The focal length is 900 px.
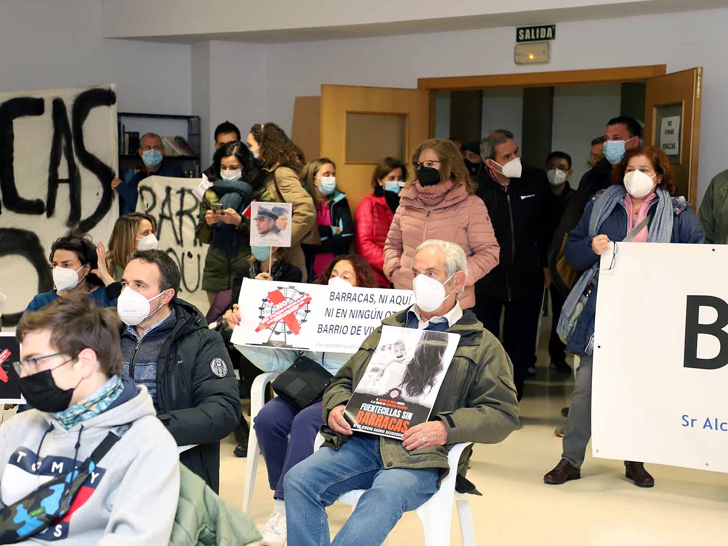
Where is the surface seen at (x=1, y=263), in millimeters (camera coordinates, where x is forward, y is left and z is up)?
(6864, 2764, 74)

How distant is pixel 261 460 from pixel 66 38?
462 cm

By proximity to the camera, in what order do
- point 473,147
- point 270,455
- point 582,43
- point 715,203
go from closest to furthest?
point 270,455 → point 715,203 → point 582,43 → point 473,147

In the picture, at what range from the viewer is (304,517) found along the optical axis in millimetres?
2800

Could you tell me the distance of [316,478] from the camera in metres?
2.87

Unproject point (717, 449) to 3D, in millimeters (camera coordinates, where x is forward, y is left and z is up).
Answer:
(3846, -1506, -752)

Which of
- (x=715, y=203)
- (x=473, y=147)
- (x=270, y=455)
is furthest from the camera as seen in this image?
(x=473, y=147)

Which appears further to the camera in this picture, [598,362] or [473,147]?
[473,147]

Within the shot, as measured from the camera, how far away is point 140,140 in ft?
24.3

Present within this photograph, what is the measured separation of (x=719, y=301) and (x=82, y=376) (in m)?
2.79

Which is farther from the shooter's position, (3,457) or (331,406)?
(331,406)

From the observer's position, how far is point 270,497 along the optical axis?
13.2ft

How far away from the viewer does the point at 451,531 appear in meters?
3.75

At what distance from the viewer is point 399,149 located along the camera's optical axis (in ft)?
22.5

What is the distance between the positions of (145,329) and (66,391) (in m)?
1.05

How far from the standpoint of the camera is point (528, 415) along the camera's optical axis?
549 cm

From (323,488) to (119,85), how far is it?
19.2ft

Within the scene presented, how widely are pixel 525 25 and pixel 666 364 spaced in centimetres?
330

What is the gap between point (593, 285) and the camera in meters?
4.35

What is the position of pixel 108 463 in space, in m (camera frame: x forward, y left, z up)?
(2.00, 0.57, -0.42)

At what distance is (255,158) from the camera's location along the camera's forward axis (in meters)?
5.64

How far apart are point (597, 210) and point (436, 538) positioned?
2098 millimetres

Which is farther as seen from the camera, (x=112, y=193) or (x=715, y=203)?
(x=112, y=193)
